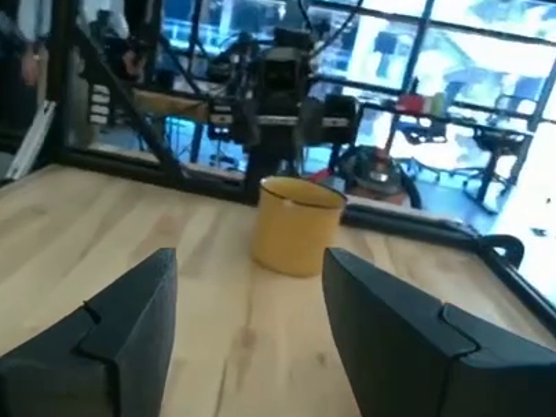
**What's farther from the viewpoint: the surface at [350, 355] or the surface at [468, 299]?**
As for the surface at [350, 355] and the surface at [468, 299], the farther away is the surface at [468, 299].

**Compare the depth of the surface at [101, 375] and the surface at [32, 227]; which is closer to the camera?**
Of the surface at [101, 375] and the surface at [32, 227], the camera is closer to the surface at [101, 375].

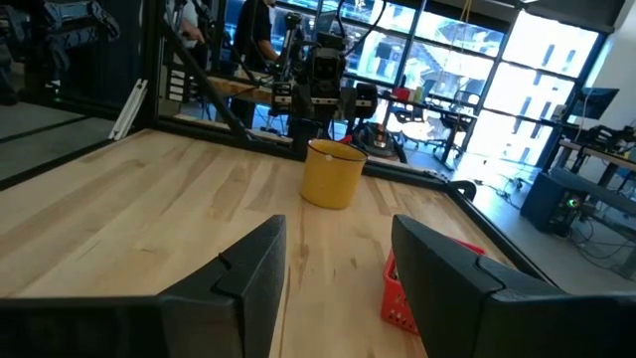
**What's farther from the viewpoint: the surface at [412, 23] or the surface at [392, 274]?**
As for the surface at [412, 23] and the surface at [392, 274], the farther away is the surface at [412, 23].

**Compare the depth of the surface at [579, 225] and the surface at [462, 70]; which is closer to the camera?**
Of the surface at [579, 225] and the surface at [462, 70], the camera is closer to the surface at [579, 225].

